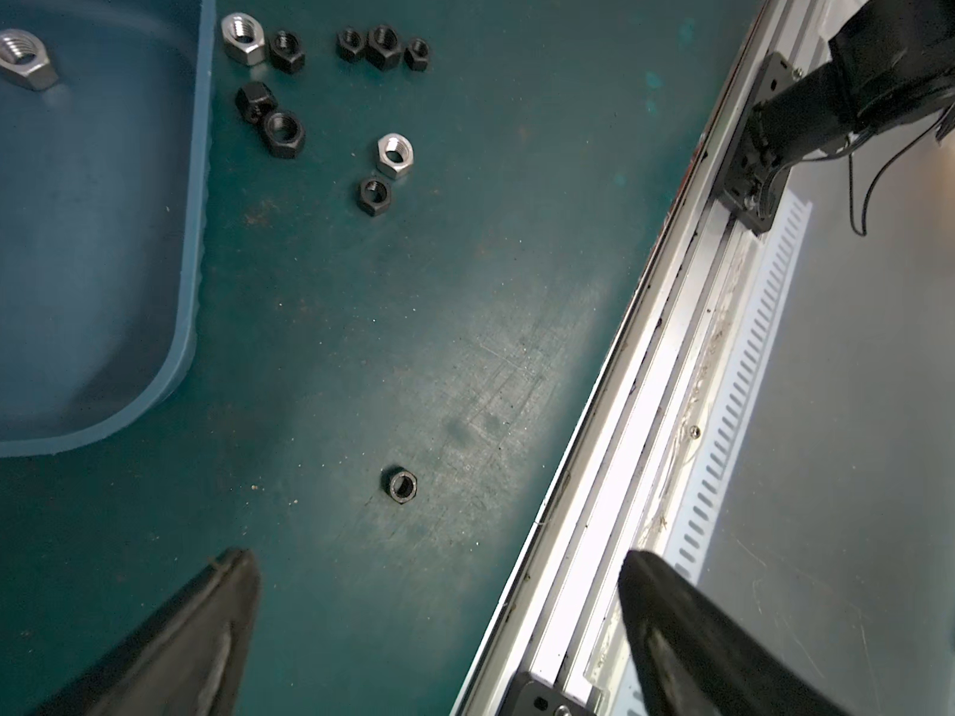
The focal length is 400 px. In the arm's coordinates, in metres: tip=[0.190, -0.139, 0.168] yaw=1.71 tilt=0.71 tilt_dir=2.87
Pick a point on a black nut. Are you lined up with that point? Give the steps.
Black nut: at (285, 132)
Going straight down, the gripper lands at: (357, 481)
Offset right in the picture ≈ -0.052 m
Offset up in the picture ≈ 0.203 m
Picture right, in the arm's axes = (cos(yaw), sin(yaw)) = (cos(1.71), sin(1.71)) = (-0.139, 0.990)
Picture up, in the arm's axes = (-sin(yaw), cos(yaw)) = (-0.990, -0.139)
Move = offset right × picture right + offset up × picture up = -0.052 × (-0.139, 0.990) + 0.203 × (-0.990, -0.139) = (-0.194, -0.080) m
Goal = tip + move = (0.190, -0.139) + (-0.194, -0.080) = (-0.004, -0.219) m
Distance to move = √((-0.194)² + (-0.080)²) = 0.210 m
Lined up (within 0.02 m)? 0.210 ≥ 0.02, so no
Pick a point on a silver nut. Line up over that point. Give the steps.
Silver nut: at (18, 53)
Going straight down, the gripper lands at: (357, 481)
Offset right in the picture ≈ -0.184 m
Offset up in the picture ≈ 0.213 m
Picture right, in the arm's axes = (cos(yaw), sin(yaw)) = (cos(1.71), sin(1.71)) = (-0.139, 0.990)
Picture up, in the arm's axes = (-sin(yaw), cos(yaw)) = (-0.990, -0.139)
Move = offset right × picture right + offset up × picture up = -0.184 × (-0.139, 0.990) + 0.213 × (-0.990, -0.139) = (-0.185, -0.212) m
Goal = tip + move = (0.190, -0.139) + (-0.185, -0.212) = (0.005, -0.351) m
Distance to move = √((-0.185)² + (-0.212)²) = 0.281 m
Lined up before moving (within 0.02 m)? 0.281 ≥ 0.02, so no
